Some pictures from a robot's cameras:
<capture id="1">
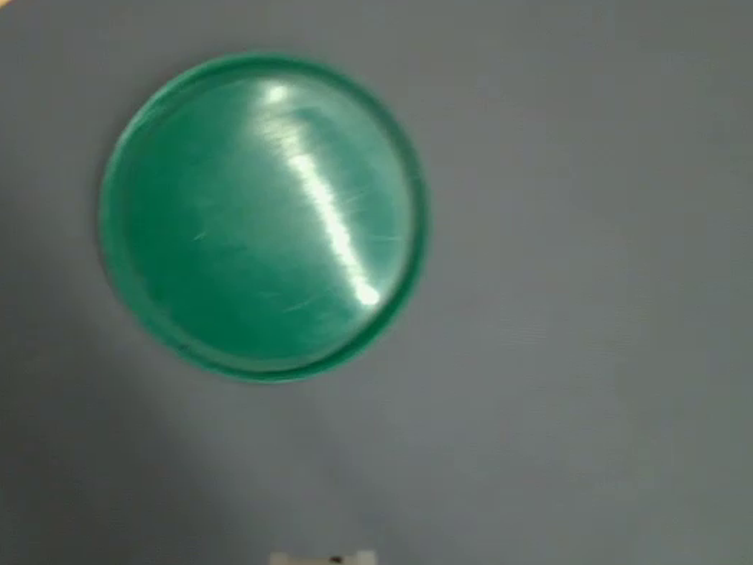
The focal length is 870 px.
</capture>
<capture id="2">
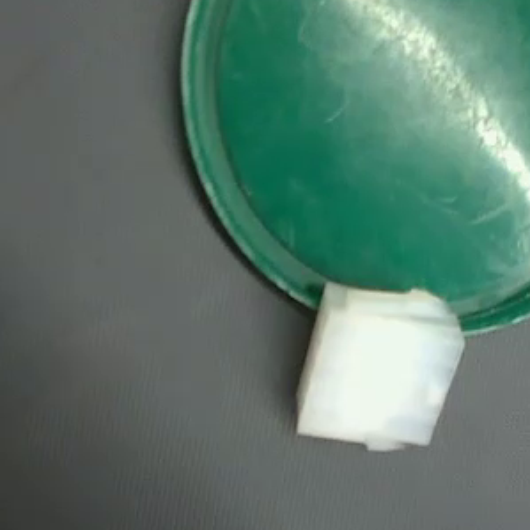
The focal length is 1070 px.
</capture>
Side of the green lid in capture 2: right.
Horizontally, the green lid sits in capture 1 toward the left.
